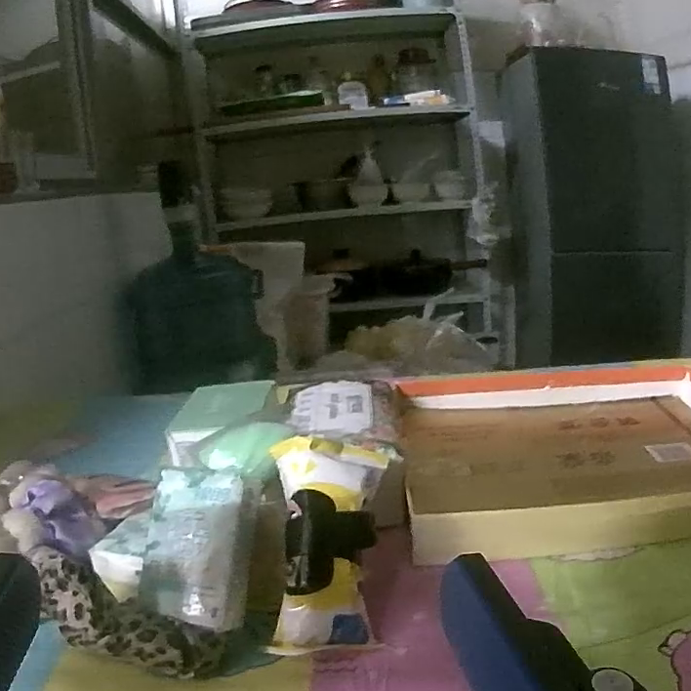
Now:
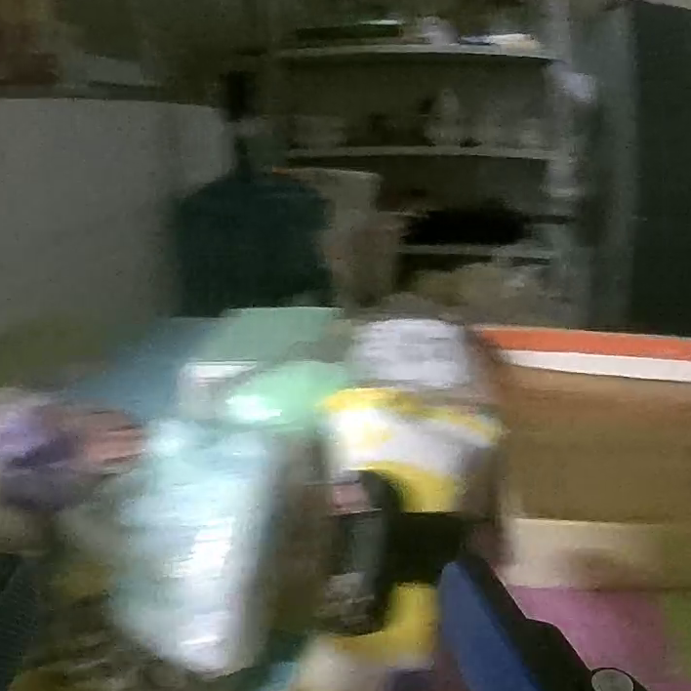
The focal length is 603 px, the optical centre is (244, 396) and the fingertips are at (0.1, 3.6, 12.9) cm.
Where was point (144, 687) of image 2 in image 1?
[168, 647]
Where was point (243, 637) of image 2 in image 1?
[230, 607]
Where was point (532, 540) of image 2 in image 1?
[434, 528]
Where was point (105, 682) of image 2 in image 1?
[143, 648]
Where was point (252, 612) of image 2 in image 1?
[236, 589]
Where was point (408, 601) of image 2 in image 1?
[336, 569]
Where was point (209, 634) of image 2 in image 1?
[208, 607]
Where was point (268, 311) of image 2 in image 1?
[219, 387]
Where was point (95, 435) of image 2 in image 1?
[100, 492]
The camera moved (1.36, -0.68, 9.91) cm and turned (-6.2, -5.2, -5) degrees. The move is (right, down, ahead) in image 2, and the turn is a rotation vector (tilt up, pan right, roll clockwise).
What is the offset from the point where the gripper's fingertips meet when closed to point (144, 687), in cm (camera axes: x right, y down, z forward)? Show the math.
In image 1: (168, 647)
Lens distortion: large, but it has little effect on this depth
Without the rotation = (168, 647) rotated by (6.2, 5.2, 5) degrees = (207, 567)
Shift in y = 567 - 687 = -120 px
Pixels from centre = 567 - 396 = 171 px
Depth = (focal length × move down - pixels from centre × move ahead) / shift = (603 × (-0.68) - 171 × 9.91) / (-120) = (-410.04 - 1694.61) / (-120) = -2104.65 / (-120) = 17.5 cm
Right of the camera ≈ -3.2 cm
Down from the camera ≈ 9.3 cm
Offset = (right, down, depth) - fingertips = (-3.2, 9.3, 17.5) - (0.1, 3.6, 12.9) = (-3.3, 5.7, 4.6) cm
If I closed now, would that point be between the fingertips? no
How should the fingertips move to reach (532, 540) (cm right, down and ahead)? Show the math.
In image 1: (434, 528)
Lens distortion: too large to triangulate
Depth by eye ≈ 20.5 cm
Right of the camera ≈ 10.9 cm
Down from the camera ≈ 5.4 cm
Offset = (right, down, depth) - fingertips = (10.9, 5.4, 20.5) - (0.1, 3.6, 12.9) = (10.8, 1.8, 7.6) cm
If I closed now, would that point be between the fingertips? no
